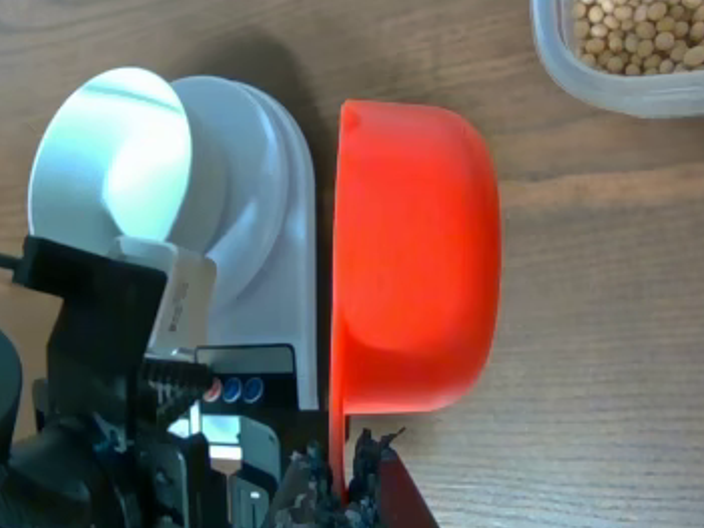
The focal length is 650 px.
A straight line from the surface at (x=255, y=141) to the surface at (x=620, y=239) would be 7.4 inches long.
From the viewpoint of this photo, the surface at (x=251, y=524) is 9.6 inches away.
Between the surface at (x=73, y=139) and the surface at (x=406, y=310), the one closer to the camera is the surface at (x=406, y=310).
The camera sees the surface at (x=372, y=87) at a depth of 14.5 inches.
